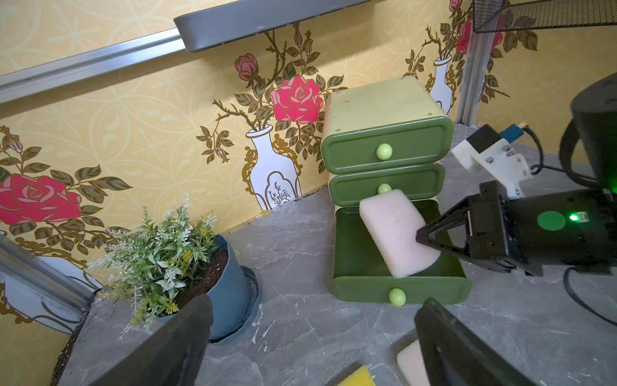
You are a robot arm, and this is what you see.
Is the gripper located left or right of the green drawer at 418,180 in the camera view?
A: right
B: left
B
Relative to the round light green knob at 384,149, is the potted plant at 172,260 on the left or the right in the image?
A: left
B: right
A
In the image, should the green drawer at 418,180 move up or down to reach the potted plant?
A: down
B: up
A
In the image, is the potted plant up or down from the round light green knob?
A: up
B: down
B
